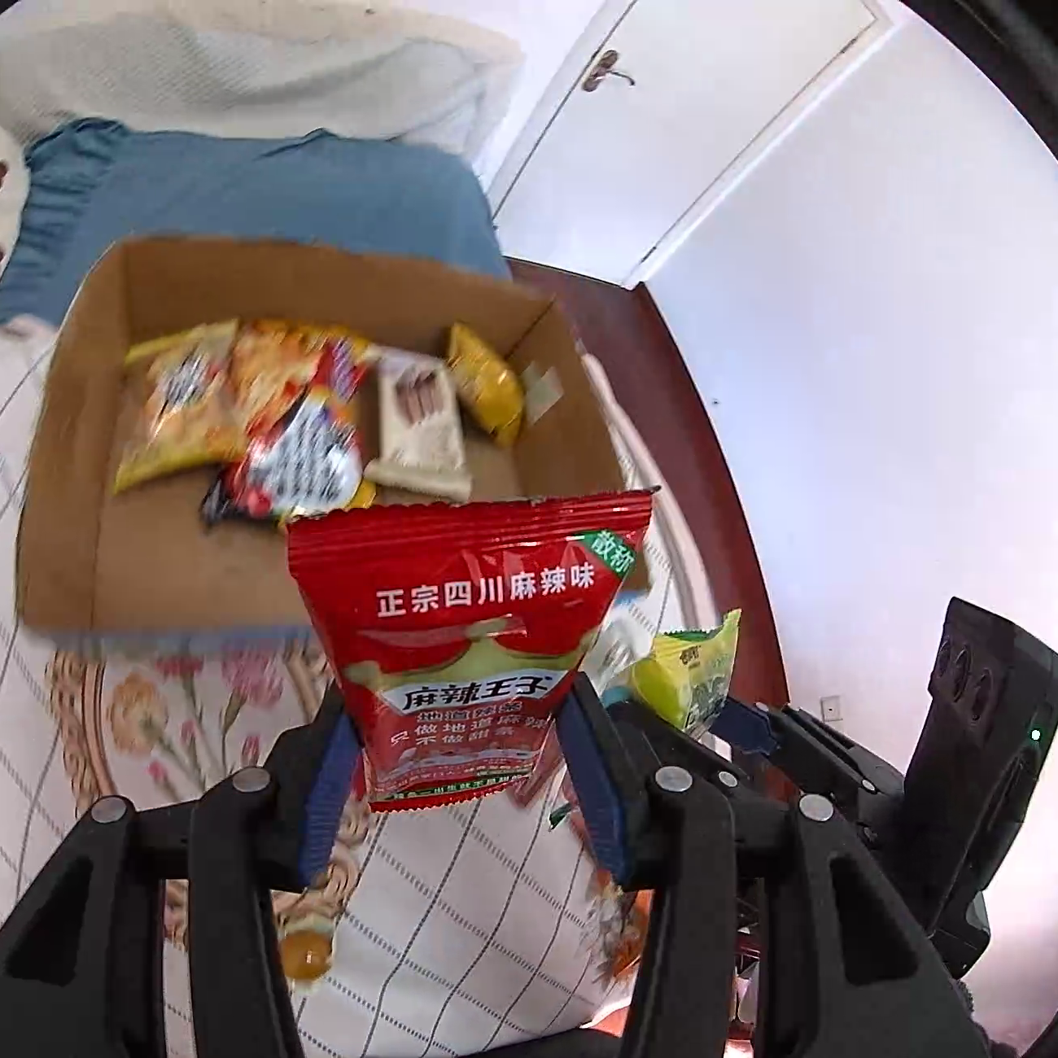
Question: If the camera were level and pointing due north, would the cardboard box near (108,567) be toward the east or west?
(a) west
(b) east
Answer: a

Question: If the yellow packet near (487,387) were moved to exactly where the red packet near (456,622) is, would it look bigger in the photo?
(a) no
(b) yes
Answer: b

Question: Which of the red packet near (456,622) or the yellow packet near (487,387) would a ball rolled straight from the camera at constant speed take longer to hit, if aimed at each in turn?
(a) the red packet
(b) the yellow packet
Answer: b

